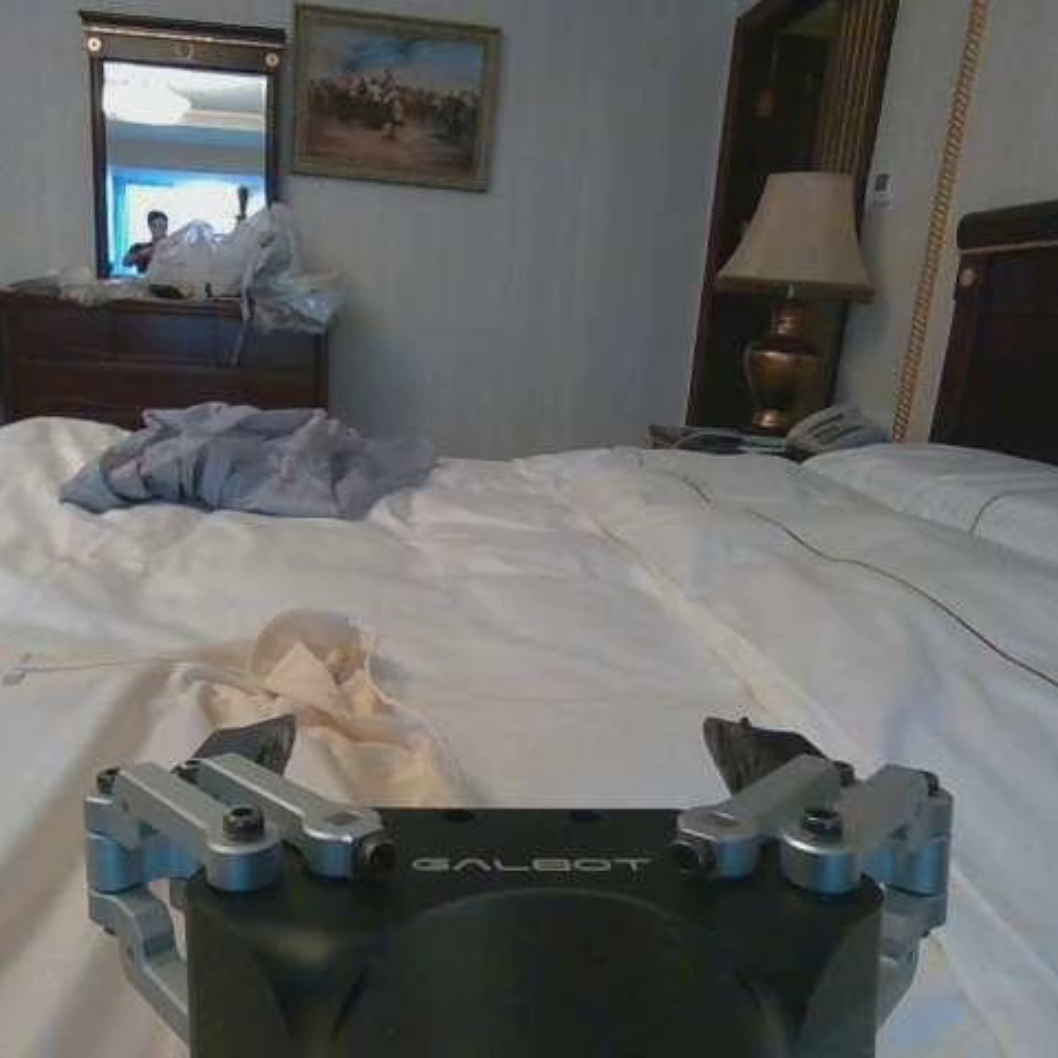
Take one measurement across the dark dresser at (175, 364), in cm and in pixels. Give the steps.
True size: about 114.3 cm
Opposite edges: (2, 355), (326, 372)
Size in the image = sqrt((326 - 2)^2 + (372 - 355)^2) = 324 px
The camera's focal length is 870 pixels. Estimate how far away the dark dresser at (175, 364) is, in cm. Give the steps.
Distance = focal length * true size / size in the image = 870 * 114.3 / 324 = 306.9 cm
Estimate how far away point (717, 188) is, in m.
3.588
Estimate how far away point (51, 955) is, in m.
0.351
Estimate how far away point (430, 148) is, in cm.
348.2
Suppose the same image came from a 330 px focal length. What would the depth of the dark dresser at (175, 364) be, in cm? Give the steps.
Distance = focal length * true size / size in the image = 330 * 114.3 / 324 = 116.4 cm
